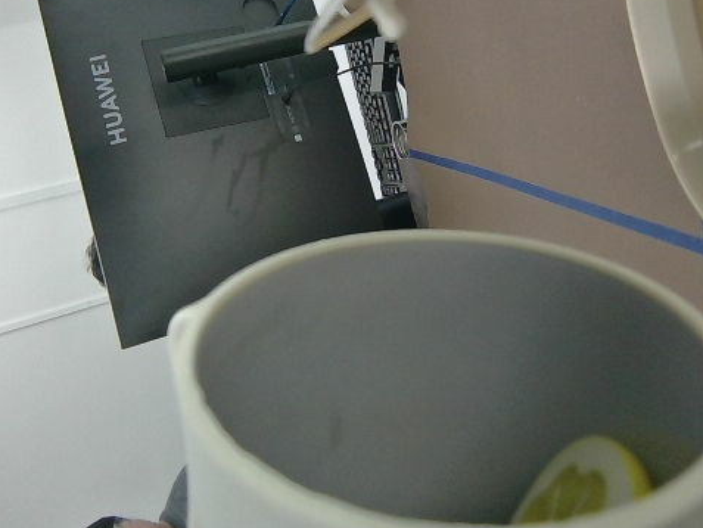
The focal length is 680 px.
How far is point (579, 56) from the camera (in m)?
0.437
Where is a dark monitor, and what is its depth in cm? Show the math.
Location: (212, 171)
Opposite edges: (67, 126), (333, 61)
Apparent size = sqrt((333 - 67)**2 + (126 - 61)**2) = 274 px
Actual size ~ 31.7 cm
Distance = focal length * actual size / apparent size = 680 * 31.7 / 274 = 78.7 cm
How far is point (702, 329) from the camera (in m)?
0.129
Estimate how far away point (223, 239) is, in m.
0.765
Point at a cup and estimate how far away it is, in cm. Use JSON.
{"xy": [379, 381], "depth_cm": 14.1}
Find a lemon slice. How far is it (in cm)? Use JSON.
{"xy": [596, 477], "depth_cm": 12.0}
